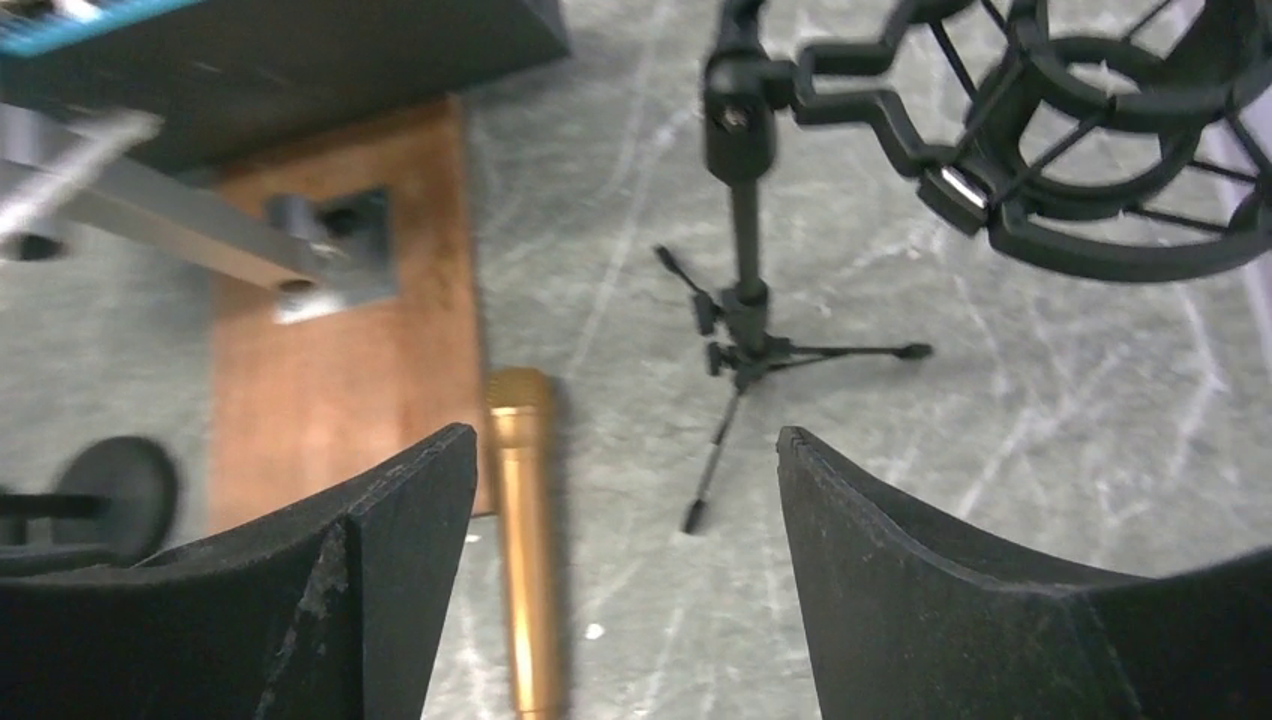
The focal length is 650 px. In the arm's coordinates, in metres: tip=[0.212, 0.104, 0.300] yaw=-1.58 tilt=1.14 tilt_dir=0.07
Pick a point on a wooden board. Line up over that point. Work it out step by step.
Wooden board: at (353, 345)
Where the gripper would land: (724, 500)
Offset right in the image ≈ -0.274 m
Offset up in the image ≈ 0.116 m
Image right, in the arm's axes = (cos(yaw), sin(yaw)) = (cos(-1.58), sin(-1.58)) = (-0.009, -1.000)
Image up, in the arm's axes = (-sin(yaw), cos(yaw)) = (1.000, -0.009)
Move = offset right × image right + offset up × image up = -0.274 × (-0.009, -1.000) + 0.116 × (1.000, -0.009) = (0.118, 0.273) m
New position = tip + move = (0.212, 0.104) + (0.118, 0.273) = (0.330, 0.377) m
Distance to move = √(0.118² + 0.273²) = 0.297 m
Lined up before the move (within 0.02 m)? 0.297 ≥ 0.02, so no
